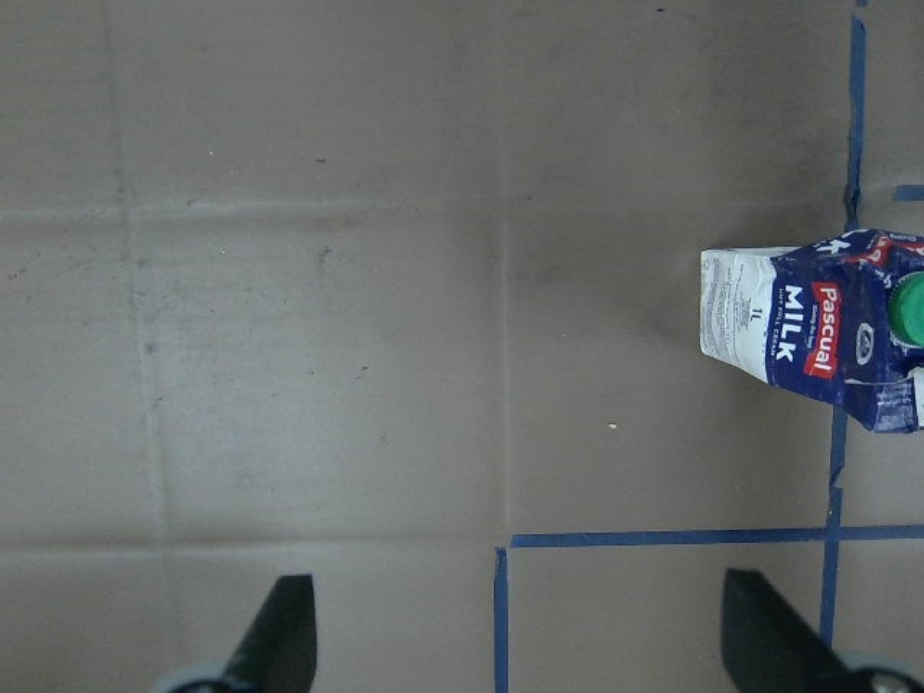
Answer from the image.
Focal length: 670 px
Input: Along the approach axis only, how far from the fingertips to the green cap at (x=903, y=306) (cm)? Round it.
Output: 11
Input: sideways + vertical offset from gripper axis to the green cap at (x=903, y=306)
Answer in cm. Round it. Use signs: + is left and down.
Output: (-16, -6)
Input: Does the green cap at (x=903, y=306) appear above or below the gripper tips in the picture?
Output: above
